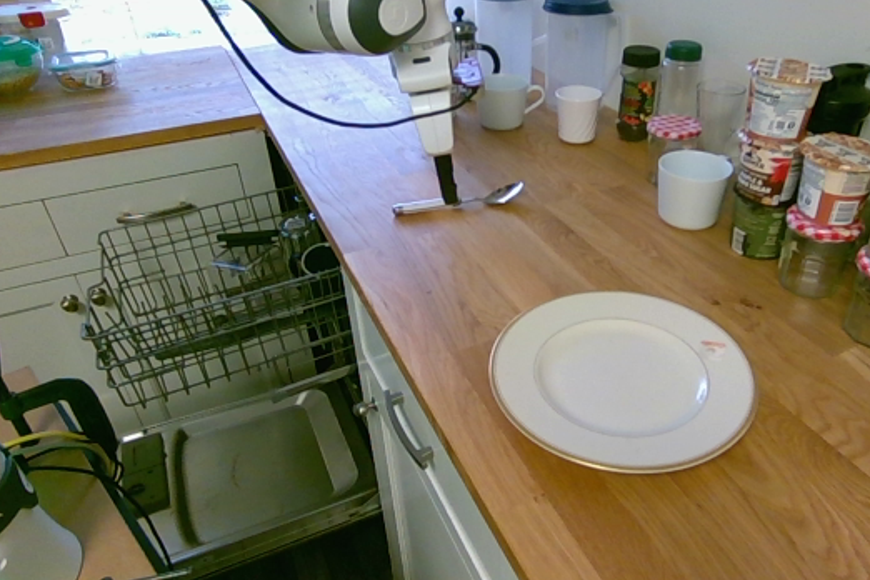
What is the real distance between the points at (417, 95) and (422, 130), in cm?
4.1
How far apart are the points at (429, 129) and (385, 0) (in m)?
0.15
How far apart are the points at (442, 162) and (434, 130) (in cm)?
7.3
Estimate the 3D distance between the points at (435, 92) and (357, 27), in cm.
12.5
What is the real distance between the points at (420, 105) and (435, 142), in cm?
4.7
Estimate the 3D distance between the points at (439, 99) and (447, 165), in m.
0.11
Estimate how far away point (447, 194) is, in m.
0.88
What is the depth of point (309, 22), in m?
0.70
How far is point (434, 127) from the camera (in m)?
0.77
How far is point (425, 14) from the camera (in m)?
0.72
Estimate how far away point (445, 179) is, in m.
0.86
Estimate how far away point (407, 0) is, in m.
0.69
